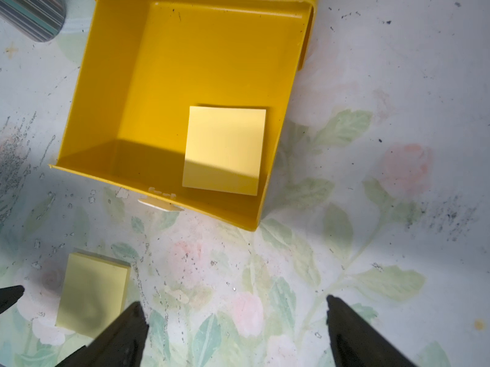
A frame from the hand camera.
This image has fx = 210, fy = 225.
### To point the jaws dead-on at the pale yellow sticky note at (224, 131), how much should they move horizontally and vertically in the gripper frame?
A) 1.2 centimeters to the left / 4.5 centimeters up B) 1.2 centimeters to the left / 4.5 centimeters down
A) 1.2 centimeters to the left / 4.5 centimeters up

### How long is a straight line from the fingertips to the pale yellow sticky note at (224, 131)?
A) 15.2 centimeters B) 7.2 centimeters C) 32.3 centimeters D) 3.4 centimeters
A) 15.2 centimeters

